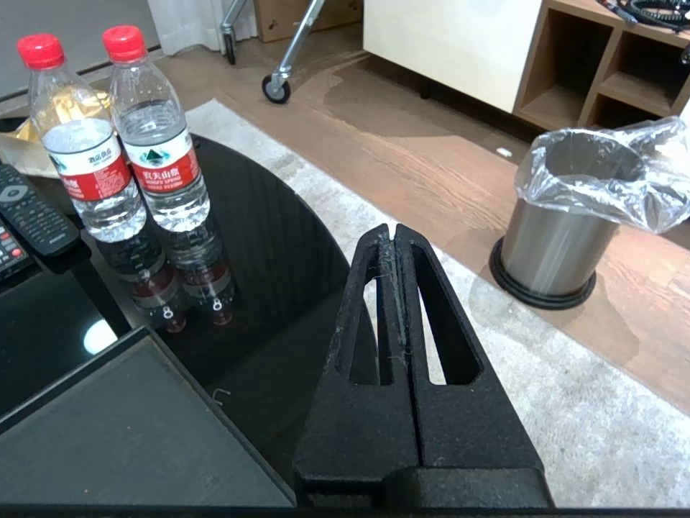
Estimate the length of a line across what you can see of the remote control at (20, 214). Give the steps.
True span ≈ 4.8 cm
Opposite edges: (10, 225), (40, 195)
Apparent span = √((40 - 10)² + (225 - 195)²) = 42 px
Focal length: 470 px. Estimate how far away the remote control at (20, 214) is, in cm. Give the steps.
Depth = focal length · true span / apparent span = 470 · 4.8 / 42 = 53.7 cm
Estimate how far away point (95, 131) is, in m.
0.440
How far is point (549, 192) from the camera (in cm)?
80.5
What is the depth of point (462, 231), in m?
1.176
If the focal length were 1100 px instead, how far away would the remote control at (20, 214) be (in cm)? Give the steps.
Depth = focal length · true span / apparent span = 1100 · 4.8 / 42 = 125.7 cm
